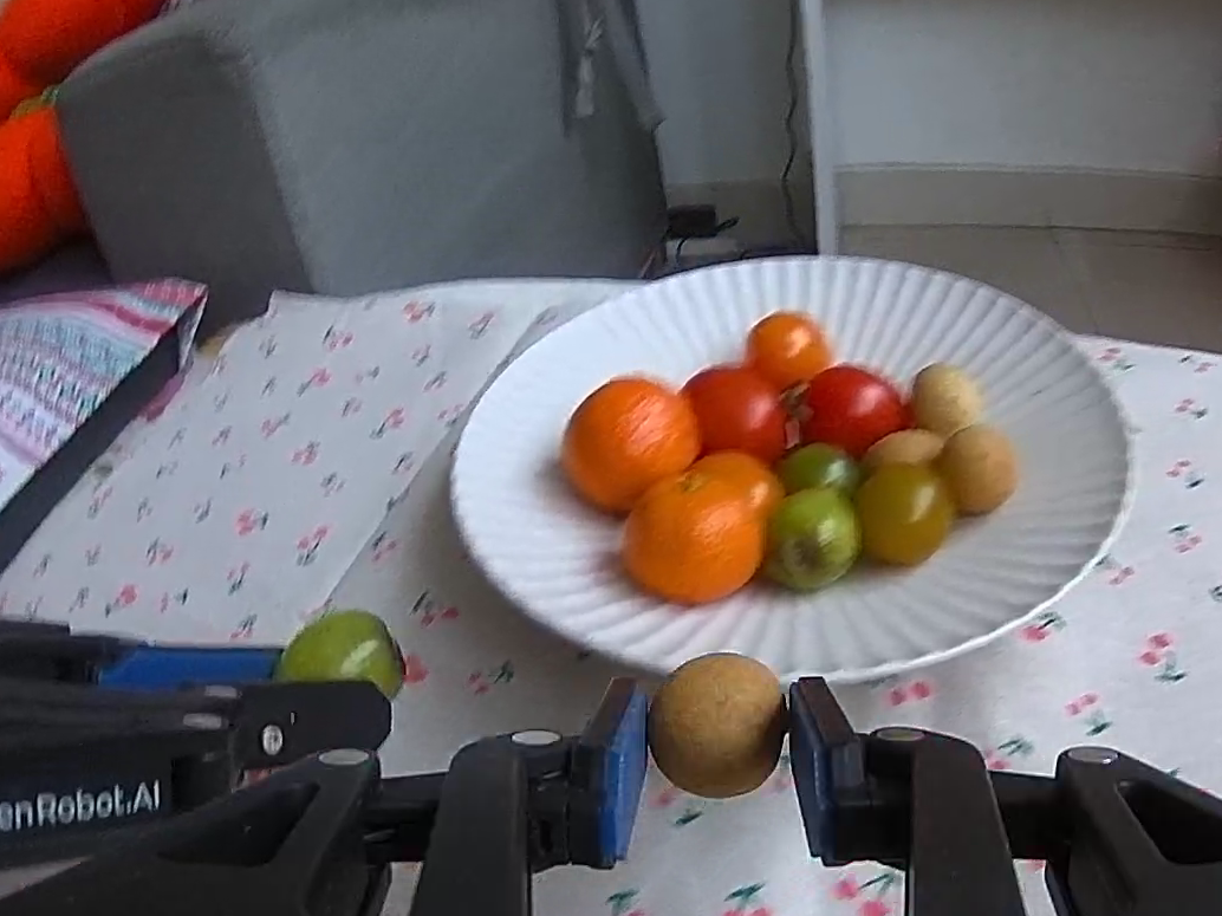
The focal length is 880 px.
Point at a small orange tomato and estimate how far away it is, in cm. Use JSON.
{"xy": [792, 350], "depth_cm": 29.7}
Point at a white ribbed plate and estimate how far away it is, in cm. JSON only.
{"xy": [548, 552], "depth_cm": 24.7}
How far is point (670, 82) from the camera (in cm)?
115.6
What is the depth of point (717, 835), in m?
0.21
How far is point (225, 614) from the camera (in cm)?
29.0
